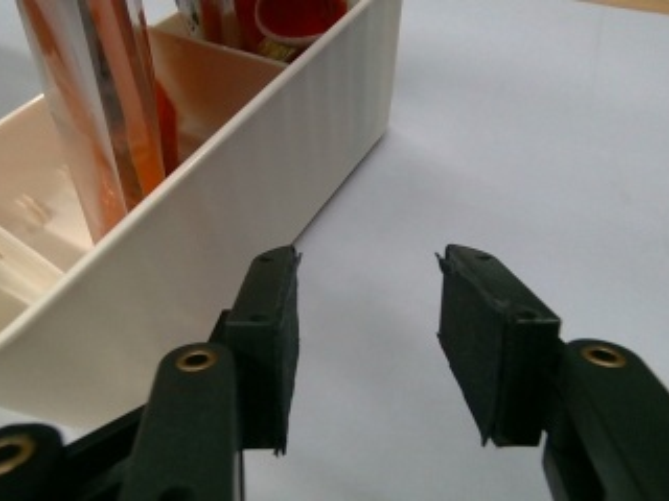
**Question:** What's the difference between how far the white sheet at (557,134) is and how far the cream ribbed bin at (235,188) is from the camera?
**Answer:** About 10.5 cm.

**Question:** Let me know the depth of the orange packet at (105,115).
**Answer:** About 10.7 cm.

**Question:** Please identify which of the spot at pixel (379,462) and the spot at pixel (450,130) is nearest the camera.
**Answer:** The spot at pixel (379,462).

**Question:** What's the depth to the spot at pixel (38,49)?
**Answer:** About 10.1 cm.

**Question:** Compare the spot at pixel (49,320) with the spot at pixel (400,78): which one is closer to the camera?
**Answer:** The spot at pixel (49,320).

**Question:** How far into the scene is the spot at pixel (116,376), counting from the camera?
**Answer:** About 13.8 cm.

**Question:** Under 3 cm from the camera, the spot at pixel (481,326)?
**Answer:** No.

